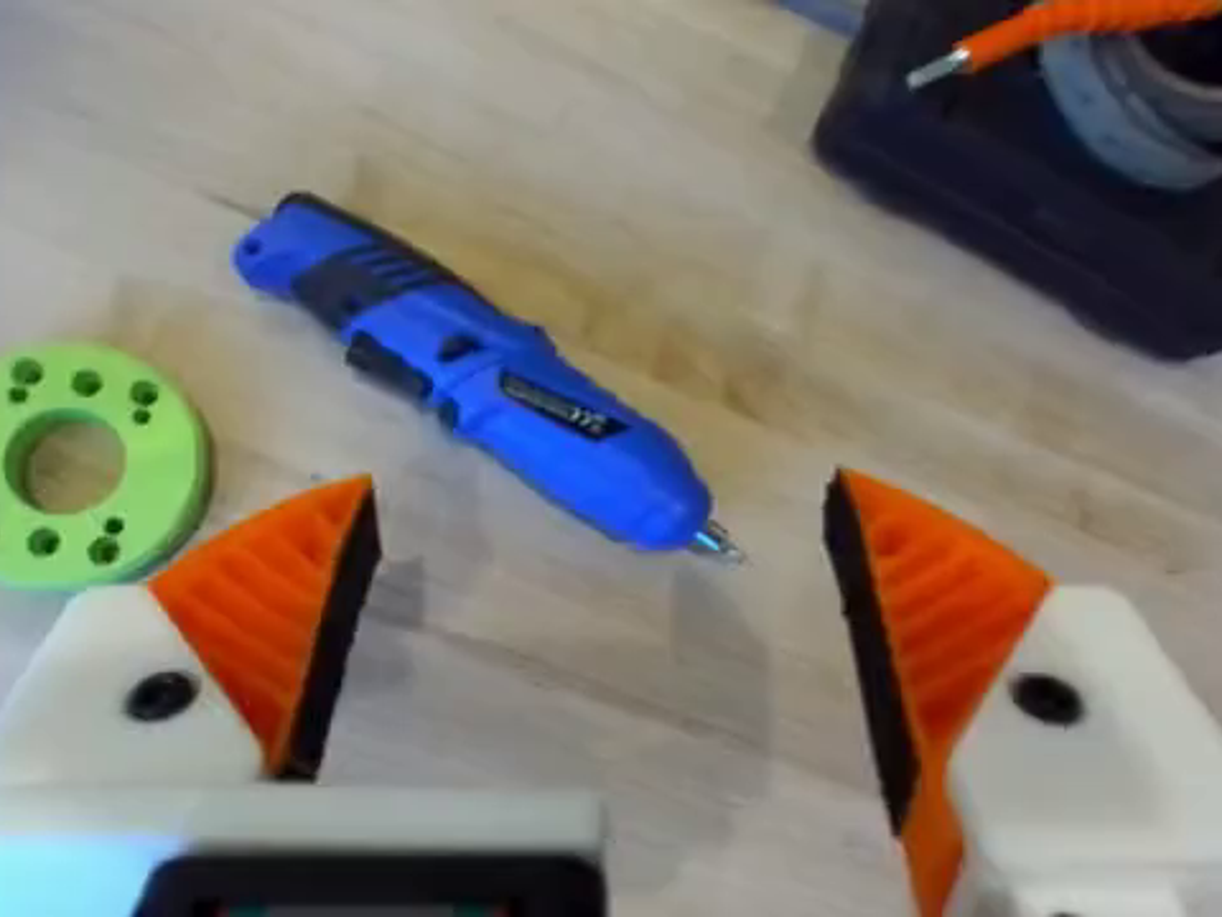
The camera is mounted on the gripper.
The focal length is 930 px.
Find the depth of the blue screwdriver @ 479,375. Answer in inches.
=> 13.7in
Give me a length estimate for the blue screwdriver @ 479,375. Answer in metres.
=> 0.220m
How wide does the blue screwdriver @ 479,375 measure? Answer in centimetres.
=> 5.4cm
